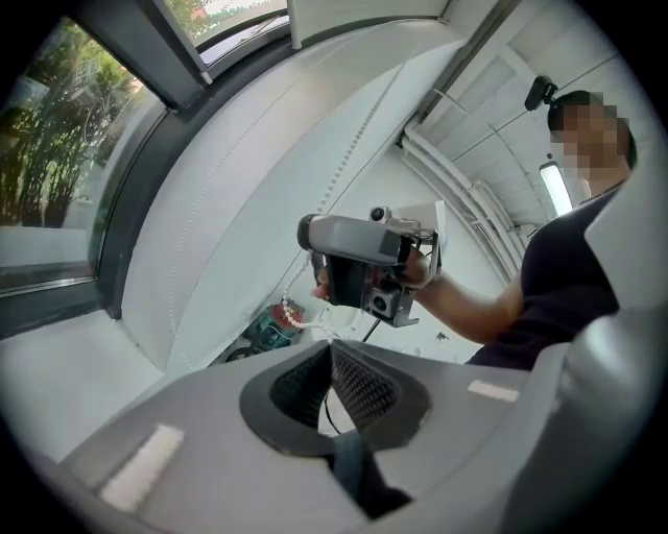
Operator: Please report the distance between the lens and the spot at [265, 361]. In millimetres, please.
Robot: 72 mm
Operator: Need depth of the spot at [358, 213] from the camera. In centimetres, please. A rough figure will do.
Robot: 175 cm
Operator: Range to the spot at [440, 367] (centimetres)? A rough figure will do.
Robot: 6 cm
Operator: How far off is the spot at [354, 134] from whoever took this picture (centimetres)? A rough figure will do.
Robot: 40 cm
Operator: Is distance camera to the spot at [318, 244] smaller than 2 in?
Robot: no
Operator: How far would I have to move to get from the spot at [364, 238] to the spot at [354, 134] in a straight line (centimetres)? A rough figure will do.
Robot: 49 cm
